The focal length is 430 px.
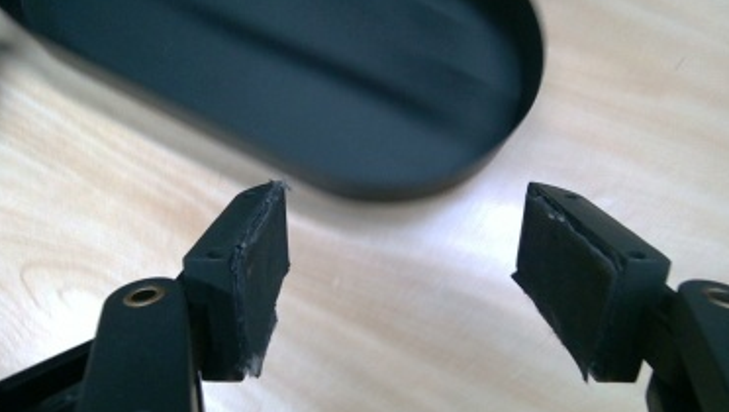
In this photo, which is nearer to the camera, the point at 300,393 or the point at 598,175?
the point at 300,393

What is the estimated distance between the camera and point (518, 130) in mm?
218

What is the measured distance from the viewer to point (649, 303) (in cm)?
6.8

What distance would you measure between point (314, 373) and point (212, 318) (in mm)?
123

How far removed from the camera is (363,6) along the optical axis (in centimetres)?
23.6

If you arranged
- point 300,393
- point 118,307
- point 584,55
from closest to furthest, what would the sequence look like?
point 118,307, point 300,393, point 584,55

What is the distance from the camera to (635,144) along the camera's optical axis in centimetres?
21.6

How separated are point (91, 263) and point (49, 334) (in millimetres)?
33

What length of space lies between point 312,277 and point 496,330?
0.278 feet

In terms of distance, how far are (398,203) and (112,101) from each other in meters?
0.157

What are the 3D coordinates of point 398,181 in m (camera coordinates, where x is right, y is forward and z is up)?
(0.017, 0.206, 0.012)

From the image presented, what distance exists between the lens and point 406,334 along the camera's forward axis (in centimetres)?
18.6

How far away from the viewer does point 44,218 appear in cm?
20.0

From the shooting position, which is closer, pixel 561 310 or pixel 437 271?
pixel 561 310

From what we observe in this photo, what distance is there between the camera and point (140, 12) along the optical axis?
232 mm

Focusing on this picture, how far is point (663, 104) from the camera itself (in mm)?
224

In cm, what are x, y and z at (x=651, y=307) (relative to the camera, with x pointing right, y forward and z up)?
(4.7, 6.8, -1.6)

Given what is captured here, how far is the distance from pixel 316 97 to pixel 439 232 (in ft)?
0.305

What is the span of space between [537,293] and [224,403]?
143mm

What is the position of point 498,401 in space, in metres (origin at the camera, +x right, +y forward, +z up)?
(0.056, 0.179, -0.082)

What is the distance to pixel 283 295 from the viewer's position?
0.191 m

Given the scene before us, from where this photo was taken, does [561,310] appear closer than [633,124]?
Yes

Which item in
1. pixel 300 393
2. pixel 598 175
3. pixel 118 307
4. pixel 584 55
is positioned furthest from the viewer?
pixel 584 55
